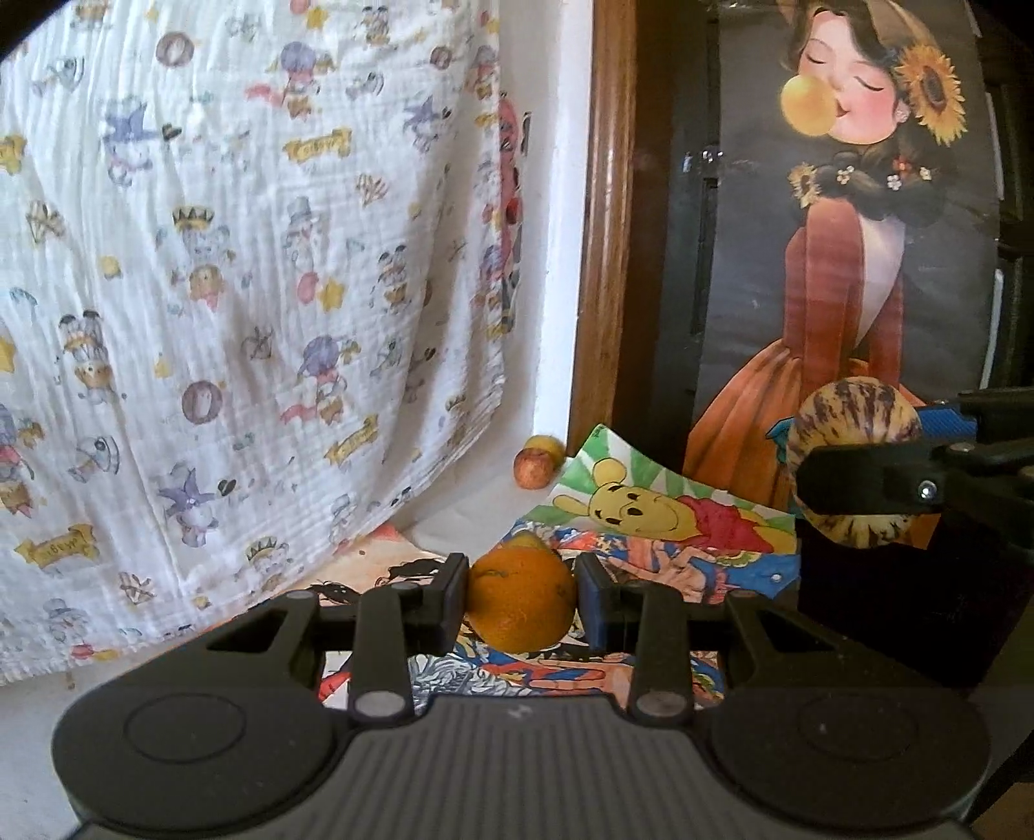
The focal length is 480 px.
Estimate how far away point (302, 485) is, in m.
0.42
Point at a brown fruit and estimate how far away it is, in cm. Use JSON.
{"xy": [522, 596], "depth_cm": 13.7}
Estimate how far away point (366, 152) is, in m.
0.38
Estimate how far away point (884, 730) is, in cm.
4.2
